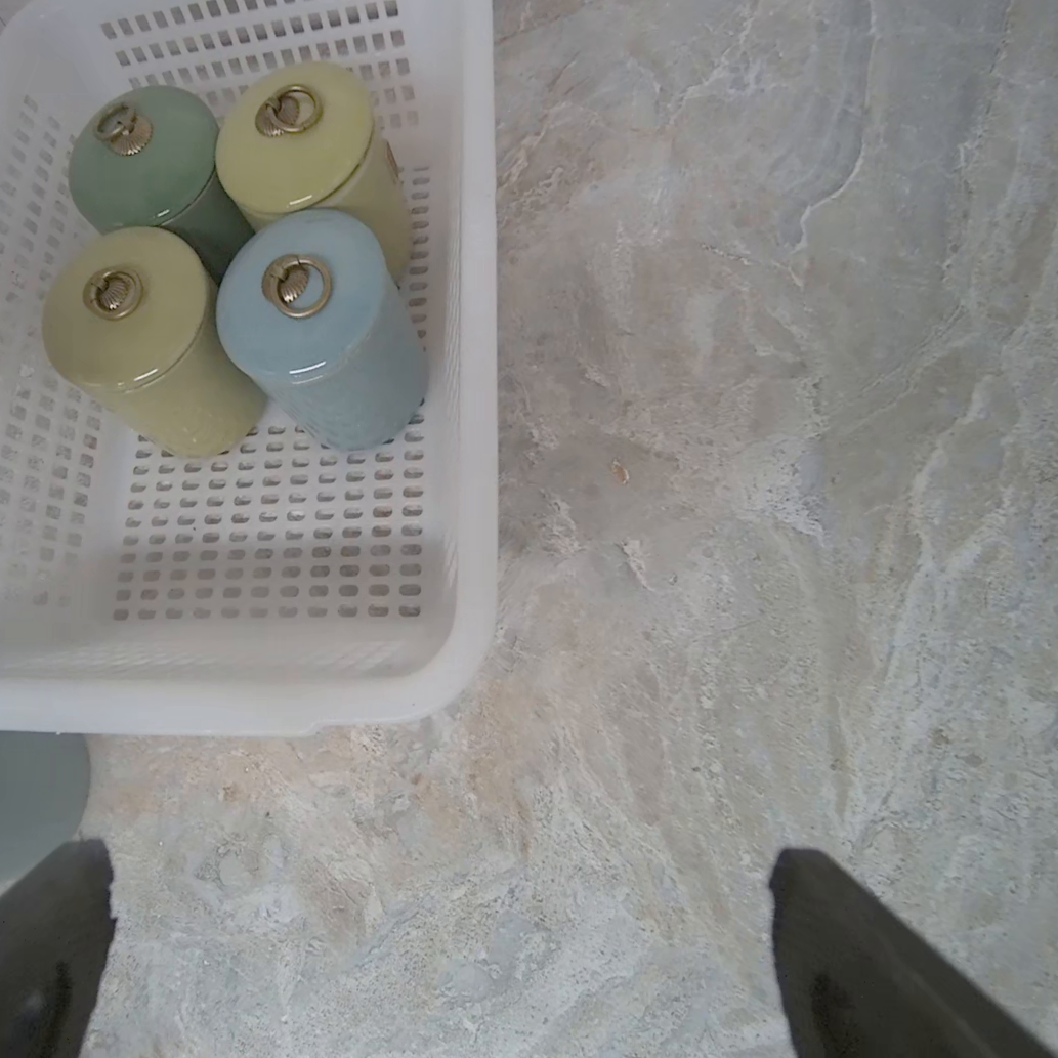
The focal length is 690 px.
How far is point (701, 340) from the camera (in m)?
0.36
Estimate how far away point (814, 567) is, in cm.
31.5
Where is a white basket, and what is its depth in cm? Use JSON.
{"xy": [93, 584], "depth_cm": 38.5}
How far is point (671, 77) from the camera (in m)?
0.41
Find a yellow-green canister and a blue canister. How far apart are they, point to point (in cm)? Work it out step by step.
Yellow-green canister: at (128, 310), depth ≈ 30.7 cm
Blue canister: at (319, 332), depth ≈ 28.9 cm
Gap in the image plane ≈ 8.9 cm
Depth gap = 30.7 - 28.9 = 1.8 cm
Total distance = √(gap in the image plane² + depth gap²) = √(8.9² + 1.8²) = 9.1 cm
